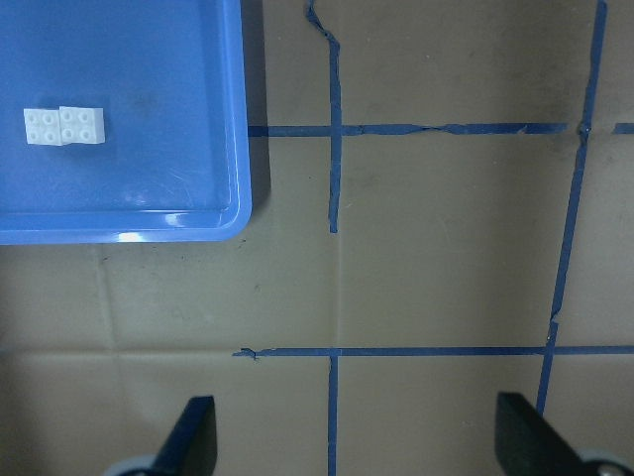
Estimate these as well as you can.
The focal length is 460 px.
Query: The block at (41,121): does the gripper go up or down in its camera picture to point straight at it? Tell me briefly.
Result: Up, in its own frame.
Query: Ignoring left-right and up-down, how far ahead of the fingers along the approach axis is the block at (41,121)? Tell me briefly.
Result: Close to 10.7 inches.
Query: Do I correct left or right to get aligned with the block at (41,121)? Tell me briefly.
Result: Hmm, left.
